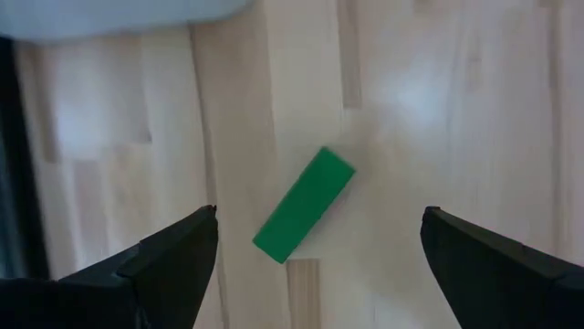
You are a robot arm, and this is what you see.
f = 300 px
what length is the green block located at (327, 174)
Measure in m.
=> 0.074m.
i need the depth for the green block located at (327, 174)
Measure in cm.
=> 17.4cm.
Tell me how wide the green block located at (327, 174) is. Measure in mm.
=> 25mm.
